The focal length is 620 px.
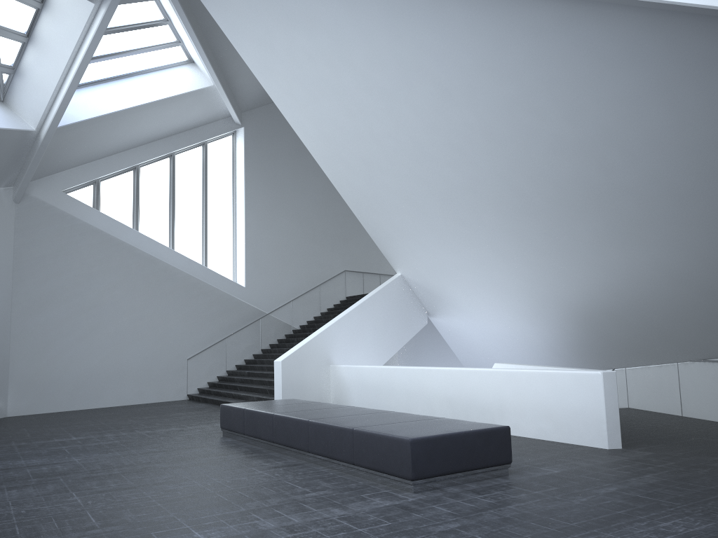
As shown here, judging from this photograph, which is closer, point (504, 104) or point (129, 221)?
point (504, 104)

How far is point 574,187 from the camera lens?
1006 cm

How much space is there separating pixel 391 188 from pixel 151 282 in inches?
348

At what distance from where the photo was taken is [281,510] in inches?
237

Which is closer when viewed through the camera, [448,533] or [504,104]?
[448,533]

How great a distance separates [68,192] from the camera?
18.2m

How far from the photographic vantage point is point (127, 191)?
64.4 feet

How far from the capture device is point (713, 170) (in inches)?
312

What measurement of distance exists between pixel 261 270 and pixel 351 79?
38.7 ft

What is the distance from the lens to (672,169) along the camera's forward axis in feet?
27.5

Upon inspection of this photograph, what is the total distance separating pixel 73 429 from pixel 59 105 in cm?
745

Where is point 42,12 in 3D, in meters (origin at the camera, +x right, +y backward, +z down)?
(-6.91, -13.57, -5.59)

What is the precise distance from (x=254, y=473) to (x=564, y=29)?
674 centimetres

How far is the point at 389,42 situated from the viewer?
10.2 meters

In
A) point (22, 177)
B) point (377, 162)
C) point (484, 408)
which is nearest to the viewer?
point (484, 408)

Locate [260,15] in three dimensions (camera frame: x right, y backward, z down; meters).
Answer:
(-1.94, -12.21, -4.99)

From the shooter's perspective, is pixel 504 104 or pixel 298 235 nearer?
pixel 504 104

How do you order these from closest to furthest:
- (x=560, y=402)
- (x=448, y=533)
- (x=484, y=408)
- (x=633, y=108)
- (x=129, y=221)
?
1. (x=448, y=533)
2. (x=633, y=108)
3. (x=560, y=402)
4. (x=484, y=408)
5. (x=129, y=221)

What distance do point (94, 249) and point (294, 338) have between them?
281 inches

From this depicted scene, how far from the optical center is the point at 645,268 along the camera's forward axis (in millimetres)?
10573

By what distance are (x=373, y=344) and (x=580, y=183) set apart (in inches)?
350

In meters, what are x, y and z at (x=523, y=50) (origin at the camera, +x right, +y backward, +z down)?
(2.22, -8.41, -2.95)

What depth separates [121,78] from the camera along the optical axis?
58.0 ft
